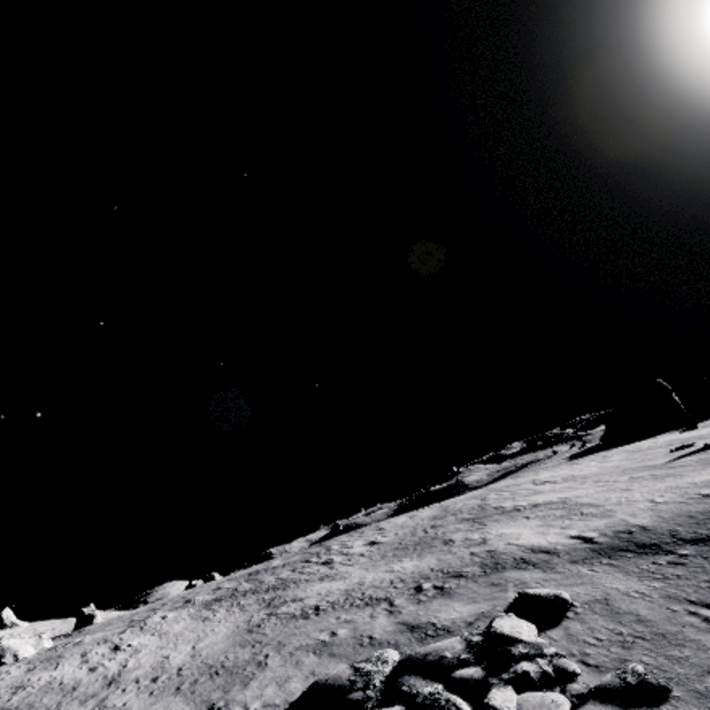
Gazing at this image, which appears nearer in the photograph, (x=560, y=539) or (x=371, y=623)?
(x=371, y=623)

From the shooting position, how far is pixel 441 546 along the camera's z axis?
23.1 metres

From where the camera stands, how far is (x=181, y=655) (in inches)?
675

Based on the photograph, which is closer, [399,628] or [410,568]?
[399,628]

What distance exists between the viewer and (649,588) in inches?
505

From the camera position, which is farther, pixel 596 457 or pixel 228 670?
pixel 596 457

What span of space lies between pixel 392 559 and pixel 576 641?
13.3 m

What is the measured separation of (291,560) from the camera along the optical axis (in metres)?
30.9

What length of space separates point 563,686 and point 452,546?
42.6 feet

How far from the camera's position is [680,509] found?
59.4 feet

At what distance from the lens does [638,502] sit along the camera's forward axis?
67.2ft

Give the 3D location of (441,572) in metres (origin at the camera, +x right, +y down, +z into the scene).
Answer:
(2.94, 7.46, 18.37)

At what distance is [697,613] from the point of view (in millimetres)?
11227

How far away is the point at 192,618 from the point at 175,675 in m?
6.93

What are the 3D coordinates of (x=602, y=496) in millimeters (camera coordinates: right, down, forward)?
(10903, 6219, 23561)

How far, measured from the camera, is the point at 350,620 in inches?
613

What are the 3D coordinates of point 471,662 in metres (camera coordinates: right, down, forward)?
(2.22, 5.88, 10.36)

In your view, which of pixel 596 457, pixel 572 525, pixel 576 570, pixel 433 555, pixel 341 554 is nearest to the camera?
pixel 576 570

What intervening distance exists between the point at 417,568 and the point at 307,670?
8026 mm

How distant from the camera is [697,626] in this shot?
10758 millimetres

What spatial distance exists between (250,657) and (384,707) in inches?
228

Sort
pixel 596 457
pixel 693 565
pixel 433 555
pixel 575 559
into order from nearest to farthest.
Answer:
pixel 693 565 < pixel 575 559 < pixel 433 555 < pixel 596 457

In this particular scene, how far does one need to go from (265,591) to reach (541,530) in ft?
40.7
